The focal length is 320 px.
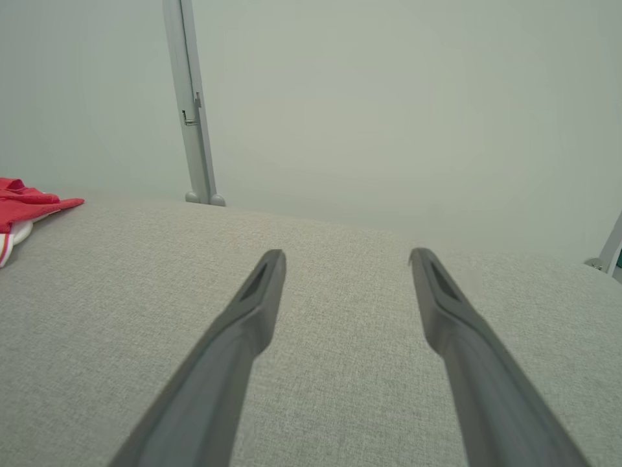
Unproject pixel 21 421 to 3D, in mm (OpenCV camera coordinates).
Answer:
(-182, 117, 204)

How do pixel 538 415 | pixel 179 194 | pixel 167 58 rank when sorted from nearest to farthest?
pixel 538 415 → pixel 167 58 → pixel 179 194

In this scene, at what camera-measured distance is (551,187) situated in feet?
1.899

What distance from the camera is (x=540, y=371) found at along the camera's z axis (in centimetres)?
22.8

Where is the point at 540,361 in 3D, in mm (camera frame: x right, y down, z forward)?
(183, 103, 237)

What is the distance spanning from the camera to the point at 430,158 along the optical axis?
0.634 m

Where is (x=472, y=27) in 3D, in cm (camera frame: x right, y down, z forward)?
(27.4, -35.1, 51.3)

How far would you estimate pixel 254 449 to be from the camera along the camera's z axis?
0.186m

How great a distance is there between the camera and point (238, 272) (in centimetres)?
32.6

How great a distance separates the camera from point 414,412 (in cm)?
20.2

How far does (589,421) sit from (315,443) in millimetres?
185

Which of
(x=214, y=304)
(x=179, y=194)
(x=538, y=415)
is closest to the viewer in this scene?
(x=538, y=415)

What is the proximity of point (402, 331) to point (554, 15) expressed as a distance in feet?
1.884

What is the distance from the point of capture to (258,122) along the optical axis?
2.374ft

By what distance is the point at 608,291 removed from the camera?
0.334m

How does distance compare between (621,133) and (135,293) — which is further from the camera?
(621,133)

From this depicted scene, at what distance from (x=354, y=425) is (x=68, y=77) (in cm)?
99.9

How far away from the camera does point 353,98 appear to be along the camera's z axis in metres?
0.633

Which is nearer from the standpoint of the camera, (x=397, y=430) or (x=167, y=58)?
(x=397, y=430)

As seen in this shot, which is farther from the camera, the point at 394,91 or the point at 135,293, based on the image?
the point at 394,91

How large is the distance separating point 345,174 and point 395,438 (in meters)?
0.582

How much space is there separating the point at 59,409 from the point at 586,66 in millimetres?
779

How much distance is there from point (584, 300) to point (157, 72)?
2.860 ft
